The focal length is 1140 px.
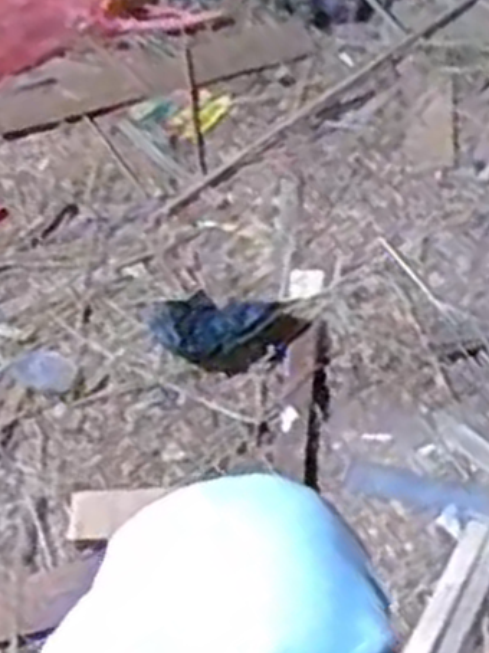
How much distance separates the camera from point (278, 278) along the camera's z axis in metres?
1.066

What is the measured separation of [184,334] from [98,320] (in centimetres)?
8.6

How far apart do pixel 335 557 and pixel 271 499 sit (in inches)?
1.30

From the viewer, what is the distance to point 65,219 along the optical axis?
3.712 feet

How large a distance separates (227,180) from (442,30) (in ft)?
0.986

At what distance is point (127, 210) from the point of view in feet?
3.693

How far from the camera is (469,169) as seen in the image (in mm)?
1120

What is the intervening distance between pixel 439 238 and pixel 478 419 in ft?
0.646

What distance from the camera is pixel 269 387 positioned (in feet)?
3.331

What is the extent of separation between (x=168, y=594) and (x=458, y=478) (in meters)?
0.545

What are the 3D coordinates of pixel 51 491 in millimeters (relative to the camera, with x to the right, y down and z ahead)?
(-161, 136, 981)

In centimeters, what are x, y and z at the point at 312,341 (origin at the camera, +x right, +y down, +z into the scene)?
(6.1, 1.3, 102.3)

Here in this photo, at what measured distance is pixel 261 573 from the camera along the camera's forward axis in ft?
1.414

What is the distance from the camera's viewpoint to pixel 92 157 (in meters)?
1.171

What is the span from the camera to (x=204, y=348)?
1027 mm

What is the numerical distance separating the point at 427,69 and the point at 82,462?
550 mm

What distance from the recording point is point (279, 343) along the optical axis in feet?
3.364

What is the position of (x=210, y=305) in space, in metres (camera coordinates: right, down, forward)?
(-0.031, -0.020, 1.059)
